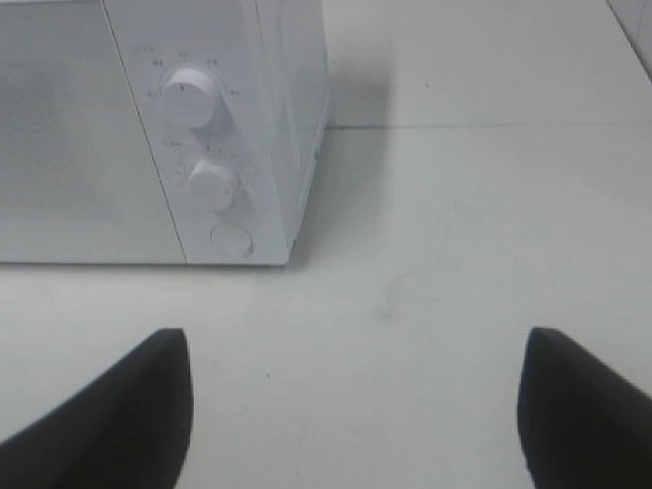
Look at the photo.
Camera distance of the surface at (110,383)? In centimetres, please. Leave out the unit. 10
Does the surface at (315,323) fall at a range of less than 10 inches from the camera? No.
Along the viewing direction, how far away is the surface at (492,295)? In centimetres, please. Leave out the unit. 52
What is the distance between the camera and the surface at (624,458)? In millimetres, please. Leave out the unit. 83
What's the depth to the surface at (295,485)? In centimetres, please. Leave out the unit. 41
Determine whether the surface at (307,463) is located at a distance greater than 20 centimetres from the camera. Yes.
